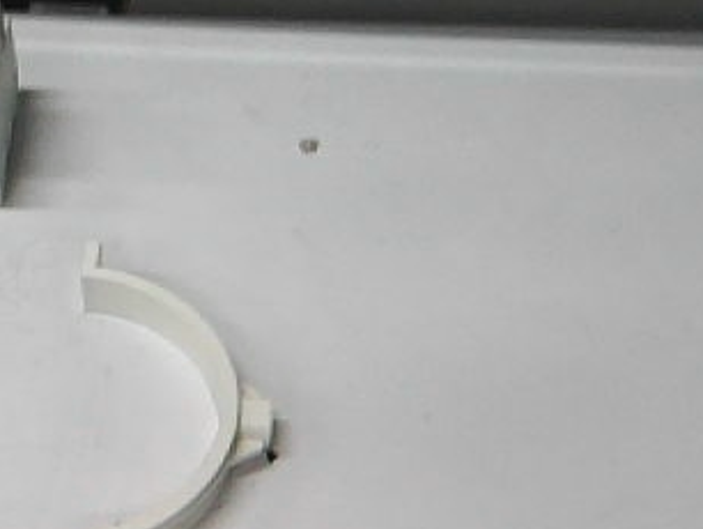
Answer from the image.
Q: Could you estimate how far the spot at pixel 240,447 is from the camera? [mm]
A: Depth: 384 millimetres.
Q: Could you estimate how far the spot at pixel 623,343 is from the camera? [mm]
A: Depth: 451 millimetres.
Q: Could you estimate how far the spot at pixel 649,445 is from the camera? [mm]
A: Depth: 420 millimetres.
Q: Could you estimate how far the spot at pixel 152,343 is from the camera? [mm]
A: Depth: 421 millimetres.
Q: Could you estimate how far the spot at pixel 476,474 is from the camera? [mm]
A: Depth: 400 millimetres.
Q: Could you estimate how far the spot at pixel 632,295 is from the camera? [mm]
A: Depth: 468 millimetres.
